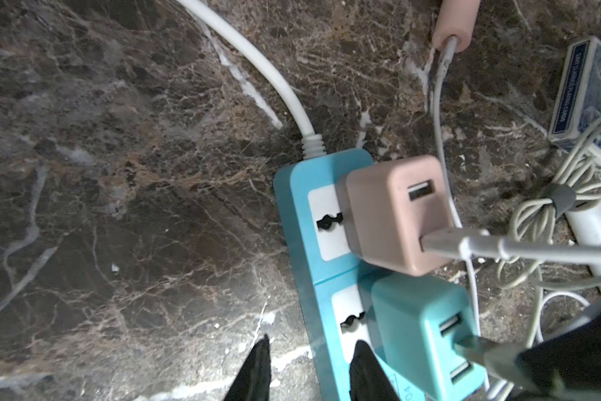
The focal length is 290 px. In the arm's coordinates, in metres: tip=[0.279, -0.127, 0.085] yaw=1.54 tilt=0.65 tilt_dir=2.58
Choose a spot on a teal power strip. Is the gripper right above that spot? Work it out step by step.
Teal power strip: at (328, 271)
Spot straight below the gripper: (260, 296)
Offset right in the image ≈ 0.028 m
Offset up in the image ≈ 0.016 m
Image right, in the arm's axes = (cos(yaw), sin(yaw)) = (cos(1.54), sin(1.54)) = (0.031, 1.000)
Image up, in the arm's axes = (-sin(yaw), cos(yaw)) = (-1.000, 0.031)
Move = offset right · image right + offset up · image up = 0.028 · (0.031, 1.000) + 0.016 · (-1.000, 0.031) = (-0.015, 0.028) m
Goal = tip + move = (0.279, -0.127) + (-0.015, 0.028) = (0.264, -0.099) m
Distance to move = √((-0.015)² + 0.028²) = 0.032 m
Lined up (within 0.02 m)? 0.032 ≥ 0.02, so no
